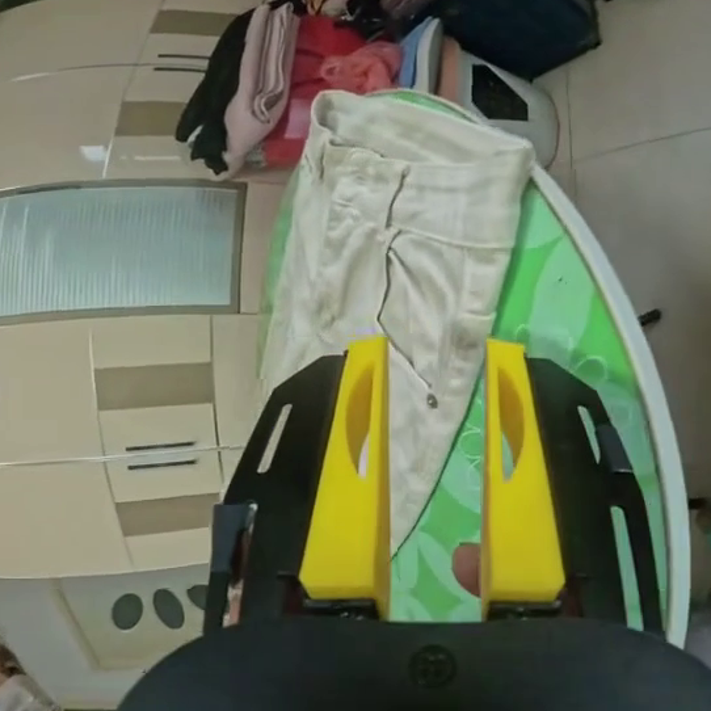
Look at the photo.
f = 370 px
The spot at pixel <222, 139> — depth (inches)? 37.8 inches.
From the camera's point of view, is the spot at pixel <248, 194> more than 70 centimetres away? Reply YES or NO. YES.
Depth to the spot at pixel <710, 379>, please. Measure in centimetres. 63.7 centimetres.
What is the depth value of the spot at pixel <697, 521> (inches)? 23.9 inches.
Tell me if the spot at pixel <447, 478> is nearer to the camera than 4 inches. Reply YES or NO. NO.
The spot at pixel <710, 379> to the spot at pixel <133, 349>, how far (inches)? 69.4 inches.
